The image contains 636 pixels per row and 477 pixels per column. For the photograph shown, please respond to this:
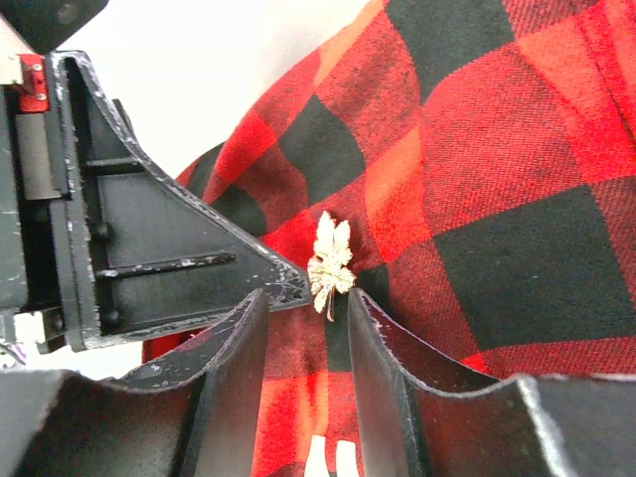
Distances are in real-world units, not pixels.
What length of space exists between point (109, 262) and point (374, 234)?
94mm

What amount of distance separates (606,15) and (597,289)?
5.7 centimetres

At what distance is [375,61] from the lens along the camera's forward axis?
12.2cm

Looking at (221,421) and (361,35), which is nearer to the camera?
(221,421)

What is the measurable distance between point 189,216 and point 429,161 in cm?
8.8

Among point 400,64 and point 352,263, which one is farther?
point 352,263

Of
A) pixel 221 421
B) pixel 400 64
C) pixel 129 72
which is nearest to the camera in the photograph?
pixel 221 421

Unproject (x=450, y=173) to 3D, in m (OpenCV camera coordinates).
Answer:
(0.034, -0.018, 0.100)

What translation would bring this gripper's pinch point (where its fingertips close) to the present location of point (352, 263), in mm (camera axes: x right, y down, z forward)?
(17, -12, 0)

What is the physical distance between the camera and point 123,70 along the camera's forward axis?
0.33 meters

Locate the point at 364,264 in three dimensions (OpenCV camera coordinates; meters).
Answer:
(0.017, 0.008, 0.143)

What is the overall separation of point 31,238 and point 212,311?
6.2cm

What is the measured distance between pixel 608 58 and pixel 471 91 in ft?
0.09

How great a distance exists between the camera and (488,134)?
3.61 inches

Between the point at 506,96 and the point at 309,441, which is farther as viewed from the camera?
the point at 309,441

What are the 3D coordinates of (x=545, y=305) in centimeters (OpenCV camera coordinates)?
(5.7, 1.6, 9.7)

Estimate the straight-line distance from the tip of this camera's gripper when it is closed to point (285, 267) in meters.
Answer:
0.01

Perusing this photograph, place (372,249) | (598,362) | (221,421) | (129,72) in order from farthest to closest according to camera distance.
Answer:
(129,72)
(372,249)
(598,362)
(221,421)

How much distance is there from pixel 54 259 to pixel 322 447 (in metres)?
0.12

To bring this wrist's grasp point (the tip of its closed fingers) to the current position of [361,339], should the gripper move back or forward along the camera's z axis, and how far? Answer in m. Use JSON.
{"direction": "back", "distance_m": 0.043}

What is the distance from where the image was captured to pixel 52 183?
0.12 metres

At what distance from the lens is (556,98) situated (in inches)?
3.25

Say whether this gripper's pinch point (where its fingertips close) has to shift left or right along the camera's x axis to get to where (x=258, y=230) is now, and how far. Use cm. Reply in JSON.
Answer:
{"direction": "left", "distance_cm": 2.7}

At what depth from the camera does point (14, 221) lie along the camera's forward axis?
11.3 cm

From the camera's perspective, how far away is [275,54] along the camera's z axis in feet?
0.73

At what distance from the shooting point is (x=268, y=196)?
193mm

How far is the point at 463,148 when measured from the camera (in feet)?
0.32
